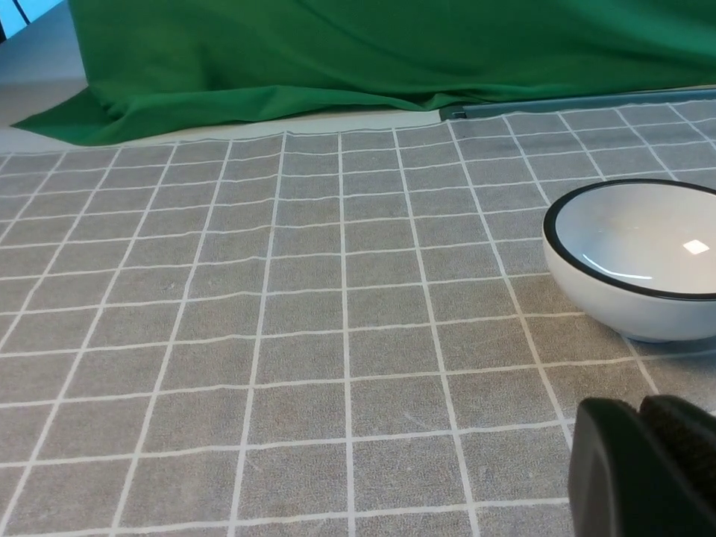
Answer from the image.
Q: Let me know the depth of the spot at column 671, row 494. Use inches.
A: Looks like 3.4 inches.
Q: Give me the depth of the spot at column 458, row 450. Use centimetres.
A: 29.4 centimetres, roughly.
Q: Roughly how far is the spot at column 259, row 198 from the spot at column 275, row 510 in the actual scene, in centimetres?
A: About 27.1 centimetres.
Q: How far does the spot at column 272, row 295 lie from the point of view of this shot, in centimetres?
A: I'd say 39.6 centimetres.
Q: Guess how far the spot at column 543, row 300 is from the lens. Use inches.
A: It's 14.9 inches away.
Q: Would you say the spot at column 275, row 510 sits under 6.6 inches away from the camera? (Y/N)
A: N
